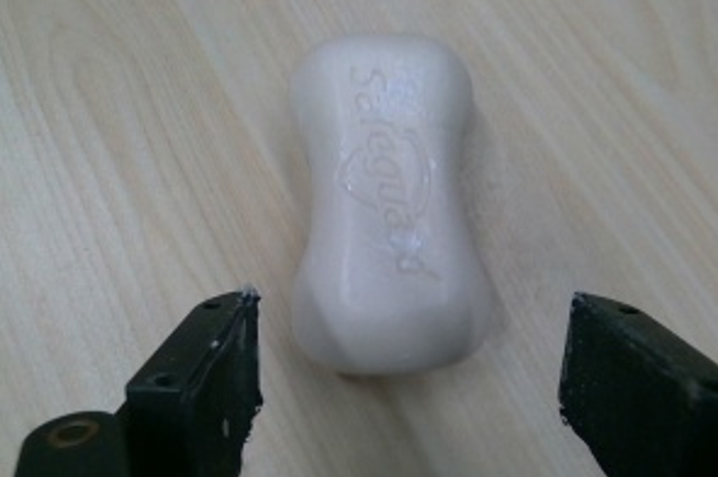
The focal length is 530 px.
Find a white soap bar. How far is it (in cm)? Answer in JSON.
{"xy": [393, 293], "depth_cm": 12.5}
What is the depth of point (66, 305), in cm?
15.2
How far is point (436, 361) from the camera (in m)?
0.13
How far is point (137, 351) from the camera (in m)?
0.15
